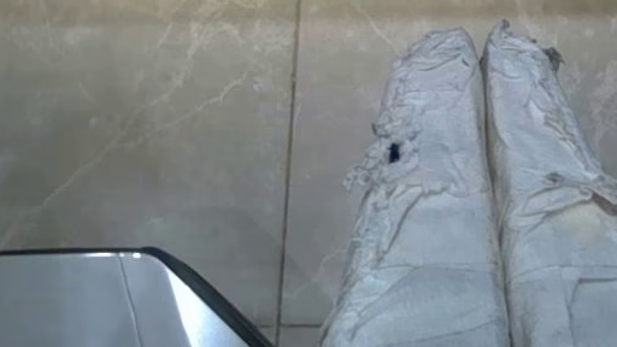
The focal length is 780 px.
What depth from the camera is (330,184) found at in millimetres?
761

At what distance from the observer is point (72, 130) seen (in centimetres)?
82.9

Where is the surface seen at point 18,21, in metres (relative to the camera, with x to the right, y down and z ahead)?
(-0.309, -0.166, 0.871)

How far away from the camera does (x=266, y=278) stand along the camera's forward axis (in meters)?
0.755

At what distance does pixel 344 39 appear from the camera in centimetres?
79.1

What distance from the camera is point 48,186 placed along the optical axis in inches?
32.27

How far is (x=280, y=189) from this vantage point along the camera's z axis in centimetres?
76.9

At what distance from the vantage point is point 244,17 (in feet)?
2.690

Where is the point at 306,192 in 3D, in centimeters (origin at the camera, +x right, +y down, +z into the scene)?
(0.1, 1.7, 76.2)

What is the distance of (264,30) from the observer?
0.811m

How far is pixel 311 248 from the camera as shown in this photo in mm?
751

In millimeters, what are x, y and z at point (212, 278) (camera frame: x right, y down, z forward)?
(-87, 98, 765)
